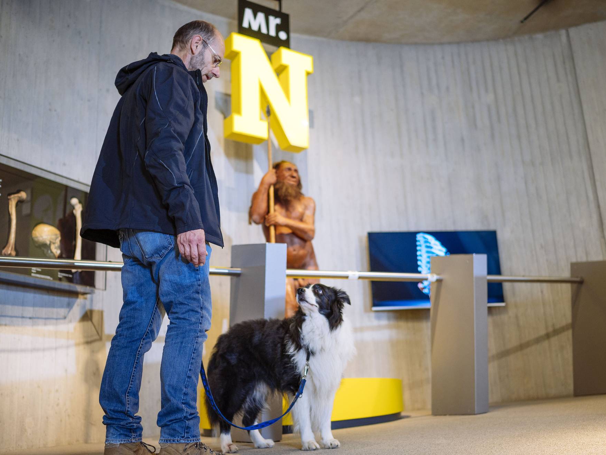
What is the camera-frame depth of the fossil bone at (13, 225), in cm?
330.3
